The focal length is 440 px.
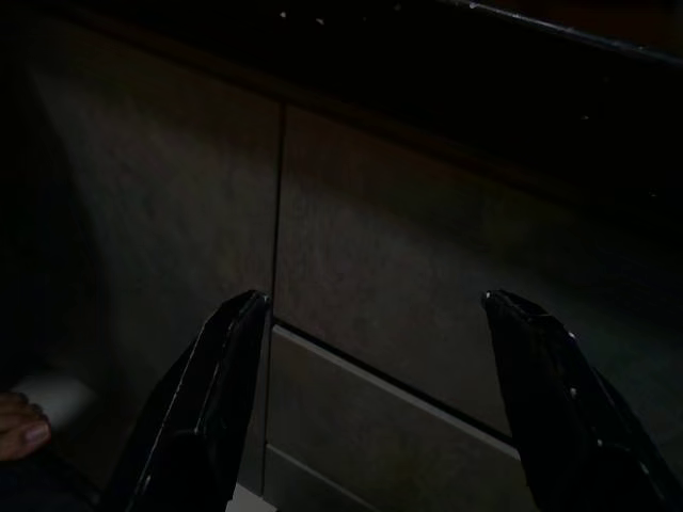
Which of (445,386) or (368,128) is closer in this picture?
(368,128)

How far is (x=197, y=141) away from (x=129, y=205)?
105 millimetres

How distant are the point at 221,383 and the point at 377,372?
228 mm

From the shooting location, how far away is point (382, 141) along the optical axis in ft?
0.66

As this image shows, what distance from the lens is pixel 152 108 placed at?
257mm

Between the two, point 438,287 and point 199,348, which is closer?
point 199,348

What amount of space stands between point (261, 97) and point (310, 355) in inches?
7.20

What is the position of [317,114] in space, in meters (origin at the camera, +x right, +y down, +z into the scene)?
(-0.014, -0.068, 0.208)

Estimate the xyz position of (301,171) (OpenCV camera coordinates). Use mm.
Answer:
(-24, -45, 231)

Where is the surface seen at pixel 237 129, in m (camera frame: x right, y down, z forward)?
(-0.060, -0.068, 0.236)

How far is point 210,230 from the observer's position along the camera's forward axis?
0.965ft

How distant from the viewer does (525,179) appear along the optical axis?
178mm

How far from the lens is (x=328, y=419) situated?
35.5 centimetres

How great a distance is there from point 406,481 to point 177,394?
1.086 ft

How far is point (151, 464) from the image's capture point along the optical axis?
0.204 feet

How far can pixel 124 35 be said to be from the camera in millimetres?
238

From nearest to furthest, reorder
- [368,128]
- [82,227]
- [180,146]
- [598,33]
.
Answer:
[598,33]
[368,128]
[180,146]
[82,227]

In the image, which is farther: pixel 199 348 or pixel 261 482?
pixel 261 482

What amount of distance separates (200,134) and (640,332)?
24.5 centimetres

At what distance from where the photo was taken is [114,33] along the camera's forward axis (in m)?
0.24

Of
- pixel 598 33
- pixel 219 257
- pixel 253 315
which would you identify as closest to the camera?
pixel 253 315

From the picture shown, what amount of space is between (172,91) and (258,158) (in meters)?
0.06

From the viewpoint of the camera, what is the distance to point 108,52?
249mm
